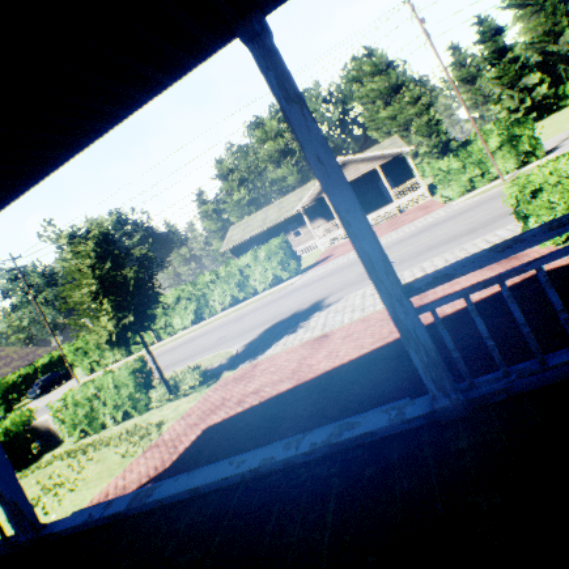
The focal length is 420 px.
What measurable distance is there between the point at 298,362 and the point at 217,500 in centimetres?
709

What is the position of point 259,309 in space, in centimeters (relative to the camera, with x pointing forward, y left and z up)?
(2431, 151, -136)

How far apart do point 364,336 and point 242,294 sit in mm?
21207

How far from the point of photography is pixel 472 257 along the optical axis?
3202mm

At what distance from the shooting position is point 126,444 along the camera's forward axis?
11.1 m

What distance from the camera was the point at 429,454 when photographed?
126 inches

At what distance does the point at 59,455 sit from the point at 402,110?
76233 mm

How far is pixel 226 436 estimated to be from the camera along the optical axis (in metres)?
8.03

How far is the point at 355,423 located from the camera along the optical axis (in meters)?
3.94

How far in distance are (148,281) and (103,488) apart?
7120mm

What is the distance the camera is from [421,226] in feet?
76.2

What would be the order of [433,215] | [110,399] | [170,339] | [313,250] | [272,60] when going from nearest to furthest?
[272,60]
[110,399]
[433,215]
[170,339]
[313,250]

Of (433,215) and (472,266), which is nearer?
(472,266)

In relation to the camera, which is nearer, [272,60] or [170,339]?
[272,60]

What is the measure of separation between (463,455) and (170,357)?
2225cm

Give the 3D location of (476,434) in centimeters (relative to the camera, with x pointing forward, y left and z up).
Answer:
(317, -134, -104)

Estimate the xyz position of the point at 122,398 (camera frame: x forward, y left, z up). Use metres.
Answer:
(14.35, 5.60, -3.86)

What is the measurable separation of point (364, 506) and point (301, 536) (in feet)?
1.57

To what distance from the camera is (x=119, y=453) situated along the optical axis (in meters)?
10.4

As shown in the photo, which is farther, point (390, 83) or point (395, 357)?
point (390, 83)

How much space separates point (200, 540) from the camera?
3.55 metres

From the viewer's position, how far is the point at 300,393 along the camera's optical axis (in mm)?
8495

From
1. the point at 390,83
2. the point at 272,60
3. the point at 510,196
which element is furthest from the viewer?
the point at 390,83
